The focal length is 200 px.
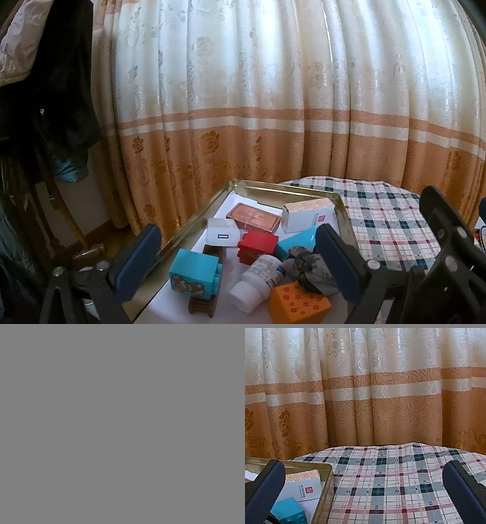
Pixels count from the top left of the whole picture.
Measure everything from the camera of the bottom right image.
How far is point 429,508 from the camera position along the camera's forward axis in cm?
26.7

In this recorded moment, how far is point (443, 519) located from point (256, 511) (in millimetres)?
245

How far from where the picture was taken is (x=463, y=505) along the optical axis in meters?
0.080

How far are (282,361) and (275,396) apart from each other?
11.1 cm

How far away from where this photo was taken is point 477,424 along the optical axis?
582mm

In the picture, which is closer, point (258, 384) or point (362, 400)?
point (362, 400)

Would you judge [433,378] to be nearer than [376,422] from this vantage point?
Yes

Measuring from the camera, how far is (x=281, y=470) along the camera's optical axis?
0.101m

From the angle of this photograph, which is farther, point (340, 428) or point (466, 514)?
point (340, 428)

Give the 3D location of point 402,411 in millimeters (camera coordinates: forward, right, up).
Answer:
(517, 96, 36)

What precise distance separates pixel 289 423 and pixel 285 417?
1.07 inches

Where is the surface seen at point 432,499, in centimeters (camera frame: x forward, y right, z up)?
(28.7, 10.3, -11.7)

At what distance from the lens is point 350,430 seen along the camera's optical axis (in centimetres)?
55.7

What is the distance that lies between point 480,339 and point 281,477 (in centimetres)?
63.3

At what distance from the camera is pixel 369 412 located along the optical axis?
1.743 ft

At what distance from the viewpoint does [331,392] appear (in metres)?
0.549

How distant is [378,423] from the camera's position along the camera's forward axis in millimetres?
527

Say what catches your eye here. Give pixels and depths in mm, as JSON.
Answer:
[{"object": "plaid tablecloth", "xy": [393, 505], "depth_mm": 287}, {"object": "tray", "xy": [325, 493], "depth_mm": 257}]
